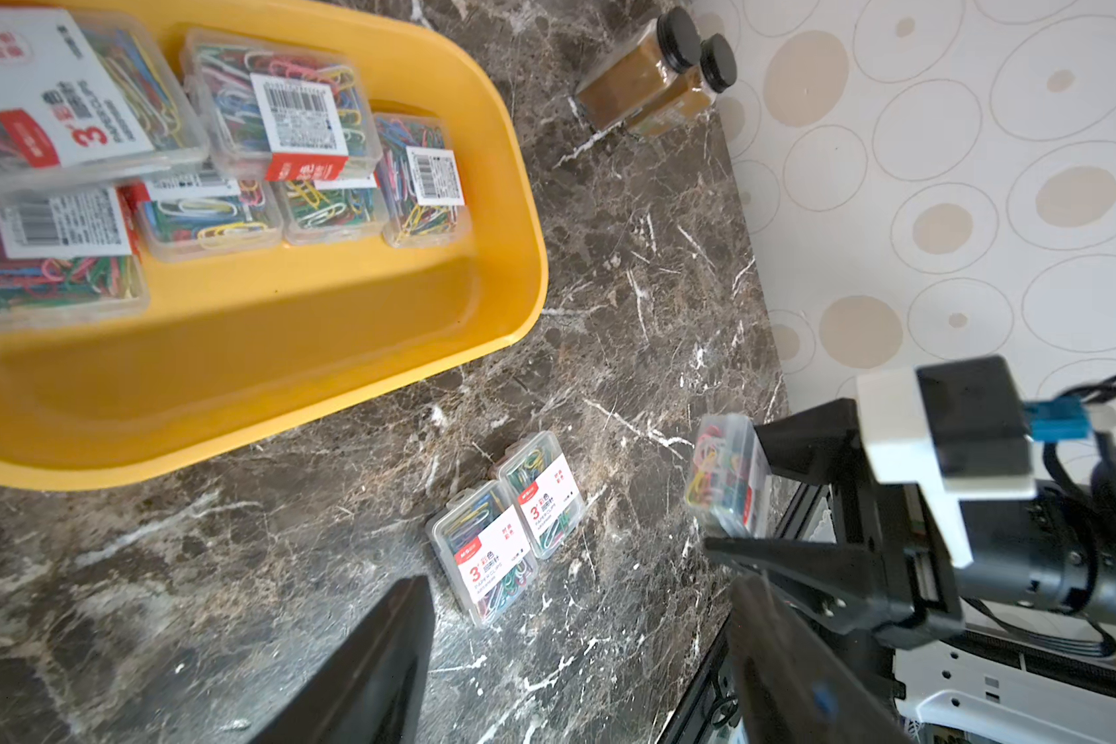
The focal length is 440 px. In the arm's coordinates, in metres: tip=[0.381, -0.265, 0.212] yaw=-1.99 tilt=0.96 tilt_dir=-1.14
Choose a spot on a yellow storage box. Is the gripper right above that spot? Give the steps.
Yellow storage box: pixel (292, 364)
Going straight down, the gripper lands at: (323, 505)
Error right in the image ≈ -0.023 m
Error up in the image ≈ 0.068 m
Image right, in the arm's axes = (cos(yaw), sin(yaw)) = (cos(-1.99), sin(-1.99)) = (-0.407, -0.913)
Image up, in the arm's axes = (-sin(yaw), cos(yaw)) = (0.913, -0.407)
Move = error right × image right + error up × image up = -0.023 × (-0.407, -0.913) + 0.068 × (0.913, -0.407) = (0.071, -0.007) m
Target = tip + move = (0.381, -0.265) + (0.071, -0.007) = (0.452, -0.272) m
Length of the move = √(0.071² + (-0.007)²) = 0.071 m
Lined up (within 0.02 m)? 0.071 ≥ 0.02, so no
